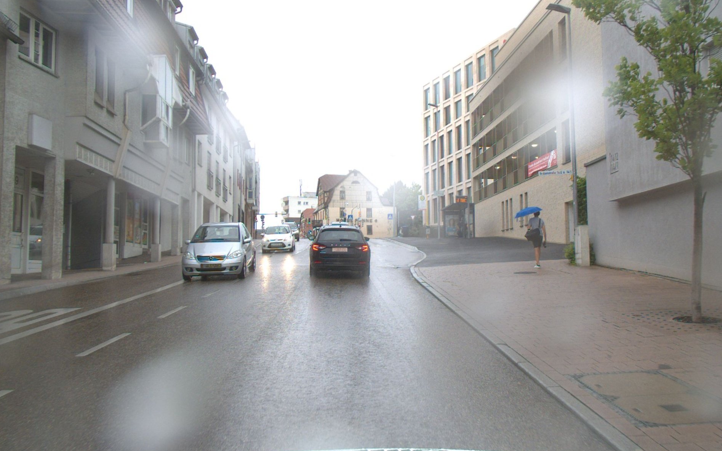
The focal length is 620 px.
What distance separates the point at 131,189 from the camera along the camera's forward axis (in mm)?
25878

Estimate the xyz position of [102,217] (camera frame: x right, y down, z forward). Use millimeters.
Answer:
(-10732, -304, 25677)

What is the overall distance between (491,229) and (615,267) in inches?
1322

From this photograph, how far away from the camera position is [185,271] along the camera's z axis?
67.9ft

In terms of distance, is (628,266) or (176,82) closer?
(628,266)

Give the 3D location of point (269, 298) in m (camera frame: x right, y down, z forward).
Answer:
(-1.87, 1.44, 12.70)

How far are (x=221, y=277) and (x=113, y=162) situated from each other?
21.0ft

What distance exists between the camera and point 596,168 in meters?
19.2

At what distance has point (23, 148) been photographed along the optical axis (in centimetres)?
1653

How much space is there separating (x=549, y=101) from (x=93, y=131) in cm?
3192

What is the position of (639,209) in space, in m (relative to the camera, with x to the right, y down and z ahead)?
(7.48, -0.41, 16.46)

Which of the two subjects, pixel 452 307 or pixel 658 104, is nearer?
pixel 658 104

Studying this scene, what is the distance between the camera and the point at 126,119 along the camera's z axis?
21.6m

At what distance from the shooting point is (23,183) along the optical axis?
19.5 m

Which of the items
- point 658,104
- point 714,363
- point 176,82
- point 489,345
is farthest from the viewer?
point 176,82

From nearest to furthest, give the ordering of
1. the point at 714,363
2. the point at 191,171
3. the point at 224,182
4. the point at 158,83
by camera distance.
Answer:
the point at 714,363 < the point at 158,83 < the point at 191,171 < the point at 224,182

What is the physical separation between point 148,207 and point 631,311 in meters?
27.0

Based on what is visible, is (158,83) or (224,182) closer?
(158,83)

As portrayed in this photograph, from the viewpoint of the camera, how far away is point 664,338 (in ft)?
24.7

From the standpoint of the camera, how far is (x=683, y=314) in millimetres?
9146

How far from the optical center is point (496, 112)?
49.2 m

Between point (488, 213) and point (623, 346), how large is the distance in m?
45.1

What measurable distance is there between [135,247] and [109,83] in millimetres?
10550
